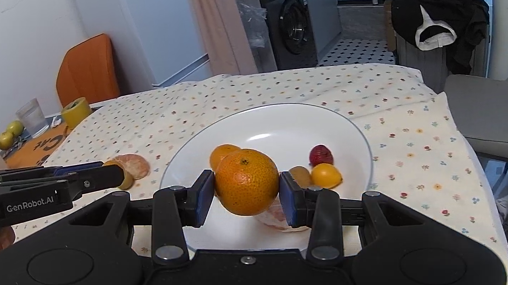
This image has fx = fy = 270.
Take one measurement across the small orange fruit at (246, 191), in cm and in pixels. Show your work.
Real size: about 3.5 cm
Edge pixels: (246, 215), (247, 149)
Apparent size = sqrt((247 - 246)^2 + (215 - 149)^2) = 66 px
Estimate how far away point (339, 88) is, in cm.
39.1
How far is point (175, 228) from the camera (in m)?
0.068
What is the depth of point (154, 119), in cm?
45.3
